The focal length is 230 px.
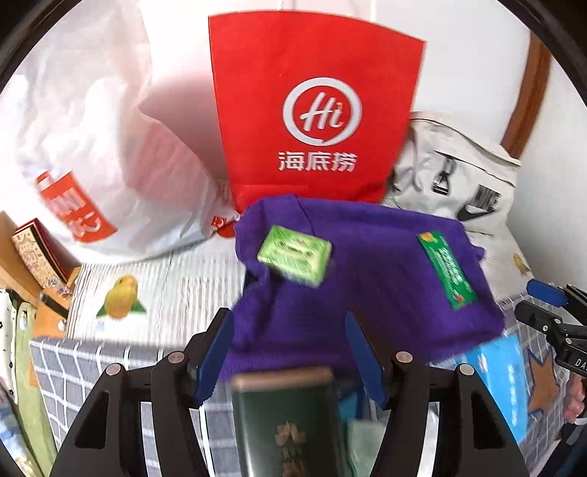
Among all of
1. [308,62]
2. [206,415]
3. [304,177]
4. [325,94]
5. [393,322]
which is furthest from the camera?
[304,177]

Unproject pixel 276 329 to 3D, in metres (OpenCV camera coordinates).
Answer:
(-0.018, 0.093, 0.219)

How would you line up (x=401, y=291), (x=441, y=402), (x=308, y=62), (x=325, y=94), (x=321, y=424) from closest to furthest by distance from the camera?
(x=441, y=402)
(x=321, y=424)
(x=308, y=62)
(x=325, y=94)
(x=401, y=291)

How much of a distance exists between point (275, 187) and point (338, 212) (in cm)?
9.3

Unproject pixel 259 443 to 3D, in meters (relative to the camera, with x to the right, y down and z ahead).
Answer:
(-0.024, 0.143, 0.110)

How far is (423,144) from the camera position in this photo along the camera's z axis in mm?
288

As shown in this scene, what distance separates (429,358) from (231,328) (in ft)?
0.72

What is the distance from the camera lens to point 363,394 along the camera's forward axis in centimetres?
18.3

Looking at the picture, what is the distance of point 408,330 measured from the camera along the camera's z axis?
22.7 centimetres

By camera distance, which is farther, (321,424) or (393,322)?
(393,322)

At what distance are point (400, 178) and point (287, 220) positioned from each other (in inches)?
7.92

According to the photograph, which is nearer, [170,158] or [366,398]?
[366,398]

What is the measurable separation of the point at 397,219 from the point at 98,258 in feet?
1.45

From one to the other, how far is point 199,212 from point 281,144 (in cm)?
13.1

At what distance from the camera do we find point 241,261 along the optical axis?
0.759 feet

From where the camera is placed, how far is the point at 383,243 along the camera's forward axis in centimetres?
30.7

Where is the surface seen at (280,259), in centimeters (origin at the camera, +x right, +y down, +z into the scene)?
(-1.4, 2.3, 24.8)

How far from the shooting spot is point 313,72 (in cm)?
18.4

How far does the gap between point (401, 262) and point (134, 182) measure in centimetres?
32.6

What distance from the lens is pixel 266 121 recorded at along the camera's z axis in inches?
8.86

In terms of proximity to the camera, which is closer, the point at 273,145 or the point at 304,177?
the point at 273,145

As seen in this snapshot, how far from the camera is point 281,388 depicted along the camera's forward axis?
0.14 meters

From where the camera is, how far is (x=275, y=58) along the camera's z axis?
0.557 feet
